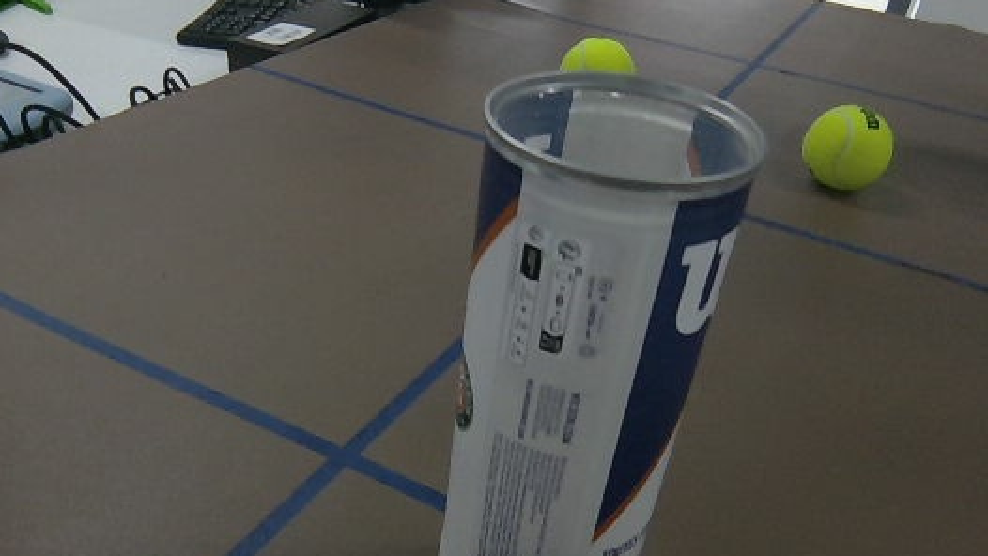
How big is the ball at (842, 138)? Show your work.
Actual size ≈ 6.5 cm
Edges: (826, 113), (871, 181)
Apparent size = √((871 − 826)² + (181 − 113)²) = 82 px
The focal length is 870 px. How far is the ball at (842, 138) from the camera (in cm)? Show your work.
Distance from the camera = focal length × actual size ÷ apparent size = 870 × 6.5 ÷ 82 = 69.0 cm
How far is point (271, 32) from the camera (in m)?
1.055
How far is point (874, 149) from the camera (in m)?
0.682
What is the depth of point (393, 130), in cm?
74.3
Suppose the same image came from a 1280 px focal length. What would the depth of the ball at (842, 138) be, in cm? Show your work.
Distance from the camera = focal length × actual size ÷ apparent size = 1280 × 6.5 ÷ 82 = 101.5 cm
